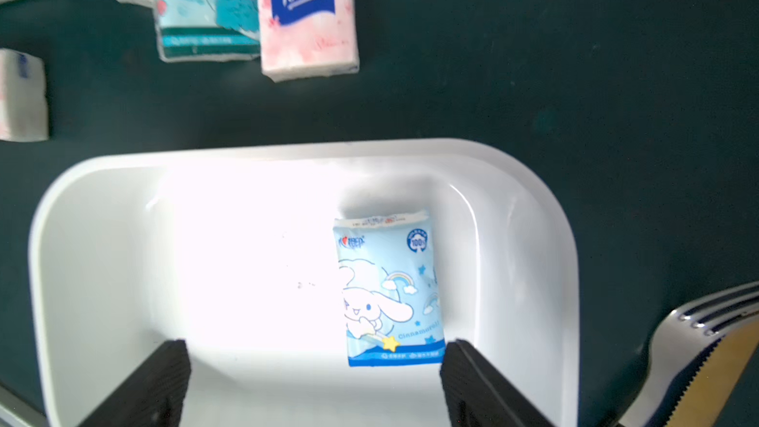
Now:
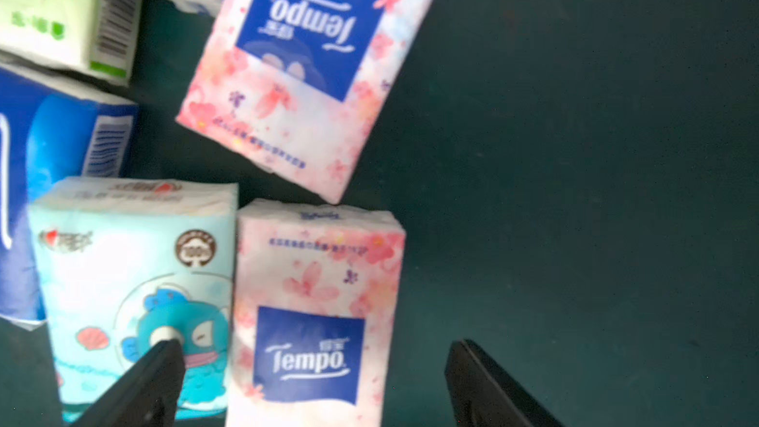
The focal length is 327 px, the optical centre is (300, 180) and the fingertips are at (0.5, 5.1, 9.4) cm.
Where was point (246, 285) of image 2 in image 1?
out of view
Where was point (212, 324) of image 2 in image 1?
out of view
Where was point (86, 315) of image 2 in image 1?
out of view
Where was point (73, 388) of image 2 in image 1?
[173, 12]
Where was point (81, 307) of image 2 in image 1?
out of view
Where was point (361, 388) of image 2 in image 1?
[337, 1]
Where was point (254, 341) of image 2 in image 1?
out of view
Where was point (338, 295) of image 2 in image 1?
out of view
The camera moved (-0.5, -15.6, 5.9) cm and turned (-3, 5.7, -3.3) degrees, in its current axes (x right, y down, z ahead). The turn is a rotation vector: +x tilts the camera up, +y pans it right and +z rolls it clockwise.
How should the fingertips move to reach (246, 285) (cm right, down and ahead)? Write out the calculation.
Same point in image 1: out of view, so can't triangulate
Depth ≈ 9.9 cm
Right of the camera ≈ -1.6 cm
Down from the camera ≈ 3.0 cm
Offset = (right, down, depth) − fingertips = (-1.6, 3.0, 9.9) − (0.5, 5.1, 9.4) = (-2.1, -2.1, 0.5) cm
If I closed now, would that point be between the fingertips? maybe
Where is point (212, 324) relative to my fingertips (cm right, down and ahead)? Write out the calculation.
Same point in image 1: out of view, so can't triangulate
Depth ≈ 9.9 cm
Right of the camera ≈ -2.7 cm
Down from the camera ≈ 4.0 cm
Offset = (right, down, depth) − fingertips = (-2.7, 4.0, 9.9) − (0.5, 5.1, 9.4) = (-3.2, -1.1, 0.5) cm
If I closed now, would that point be between the fingertips? maybe
